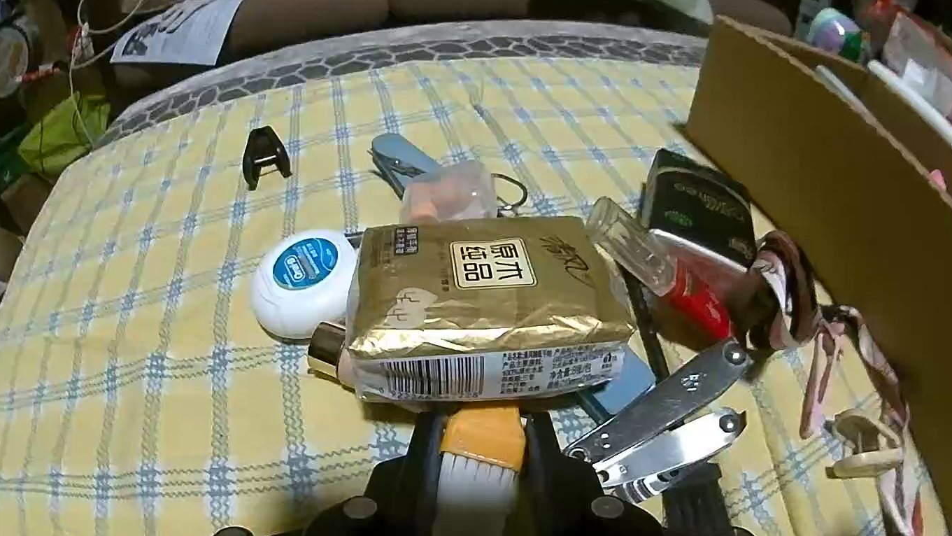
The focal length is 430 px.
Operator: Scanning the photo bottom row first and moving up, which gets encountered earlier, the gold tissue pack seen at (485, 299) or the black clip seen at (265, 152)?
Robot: The gold tissue pack
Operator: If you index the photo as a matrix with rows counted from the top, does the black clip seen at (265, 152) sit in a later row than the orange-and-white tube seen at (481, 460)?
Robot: No
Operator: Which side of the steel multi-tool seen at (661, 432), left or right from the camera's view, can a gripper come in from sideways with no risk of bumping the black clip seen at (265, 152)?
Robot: Right
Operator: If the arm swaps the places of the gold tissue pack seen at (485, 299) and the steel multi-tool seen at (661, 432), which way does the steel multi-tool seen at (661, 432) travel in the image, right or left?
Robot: Left
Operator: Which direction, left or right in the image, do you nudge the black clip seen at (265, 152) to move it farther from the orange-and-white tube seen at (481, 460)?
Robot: Left
